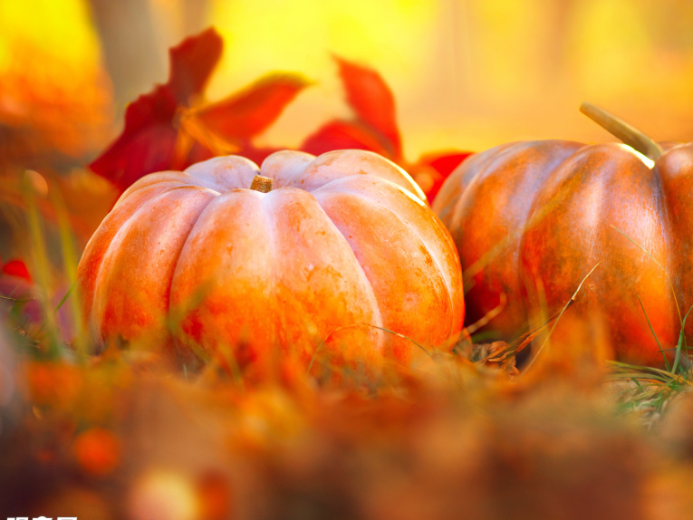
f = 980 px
does the pale orange pumpkin located at x=275, y=262 sit further than 10 inches away from the lens -> yes
Please tell me the depth of the pumpkin located at x=656, y=236 as seen from the camera. In inches, please. Just the number. -> 26.2
Which of the spot at x=364, y=275 and the spot at x=487, y=322 is at the greater distance from the camera? -> spot at x=487, y=322
Estimate how far from the lens the spot at x=590, y=285 is. In inches, please. Just the number. -> 26.0
